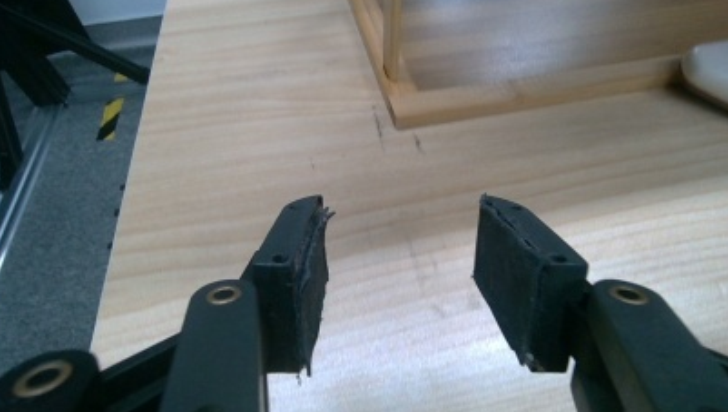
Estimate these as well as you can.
What's the distance to pixel x=57, y=196 from the camera position? Use cm. No need to be exact. -> 109 cm
Depth of pixel x=68, y=302 from the viewer? Use cm. No need to be exact. -> 90 cm
Range to pixel x=447, y=11? Use cm. No need to be exact. -> 31 cm
Which lies at the greater depth: pixel x=353, y=291 or pixel x=280, y=343? -> pixel x=353, y=291
From where this photo was taken, how far away is pixel x=371, y=276? Use cm. No need to be exact. -> 18 cm
What depth would a depth sensor at the camera report for pixel x=189, y=260? Use cm. No need to be exact. -> 19 cm
Pixel x=353, y=291 is how far from pixel x=371, y=276? Use cm. No need to be exact. -> 1 cm
